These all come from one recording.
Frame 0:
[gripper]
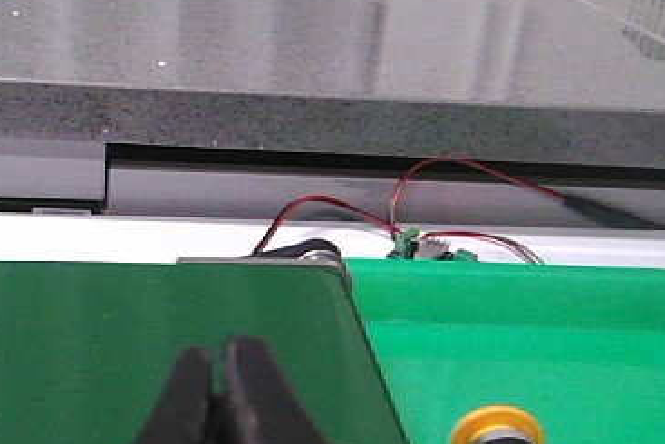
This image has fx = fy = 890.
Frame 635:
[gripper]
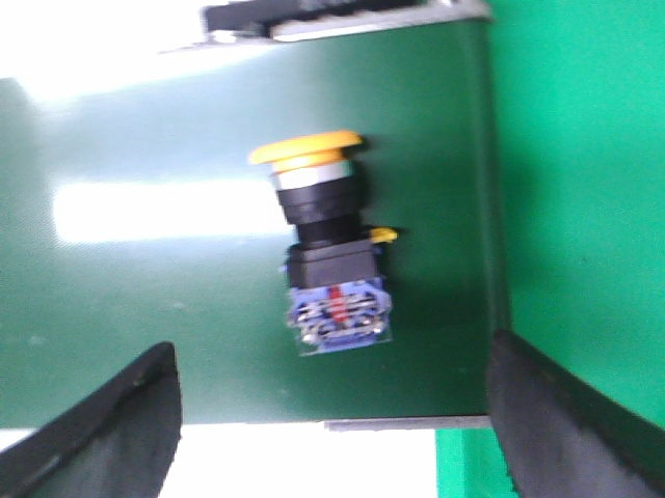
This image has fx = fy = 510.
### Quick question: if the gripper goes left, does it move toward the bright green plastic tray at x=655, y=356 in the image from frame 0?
no

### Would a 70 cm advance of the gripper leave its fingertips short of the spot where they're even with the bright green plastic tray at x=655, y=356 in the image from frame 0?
no

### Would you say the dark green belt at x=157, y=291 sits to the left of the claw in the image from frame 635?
yes

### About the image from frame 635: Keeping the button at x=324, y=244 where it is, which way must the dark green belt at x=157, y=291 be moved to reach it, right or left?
right

